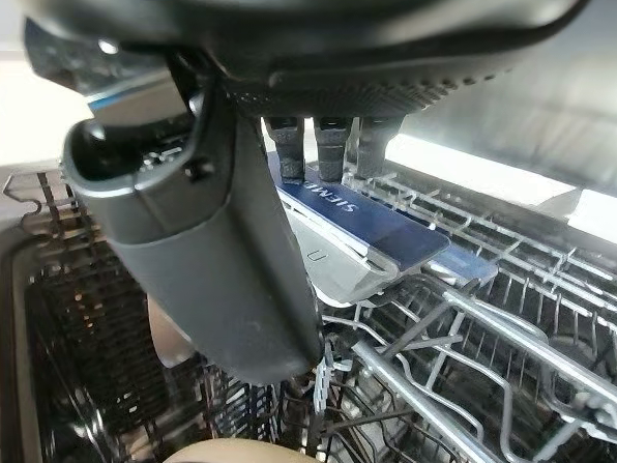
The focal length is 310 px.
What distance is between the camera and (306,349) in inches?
3.42

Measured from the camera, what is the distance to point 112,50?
4.8cm

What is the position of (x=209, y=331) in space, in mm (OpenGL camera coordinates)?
(-23, -24, -73)

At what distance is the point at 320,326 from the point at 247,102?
2.53 inches

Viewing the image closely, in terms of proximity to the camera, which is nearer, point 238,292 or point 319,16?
point 319,16

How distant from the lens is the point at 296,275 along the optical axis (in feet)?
0.252

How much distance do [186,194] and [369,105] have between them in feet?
0.145

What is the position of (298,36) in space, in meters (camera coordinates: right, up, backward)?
(-0.001, 0.029, -0.048)

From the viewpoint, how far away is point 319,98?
6.7 centimetres

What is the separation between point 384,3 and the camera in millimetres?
44

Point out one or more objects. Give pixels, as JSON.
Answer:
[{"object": "blue printed strip", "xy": [357, 218]}, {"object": "wire basket", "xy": [471, 326]}]

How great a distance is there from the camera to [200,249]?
0.058 metres

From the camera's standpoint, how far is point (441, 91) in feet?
0.214

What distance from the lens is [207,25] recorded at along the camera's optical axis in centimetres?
4.6

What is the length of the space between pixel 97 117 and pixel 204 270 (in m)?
0.032

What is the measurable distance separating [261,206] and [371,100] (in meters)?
0.033

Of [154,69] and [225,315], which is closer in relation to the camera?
[154,69]
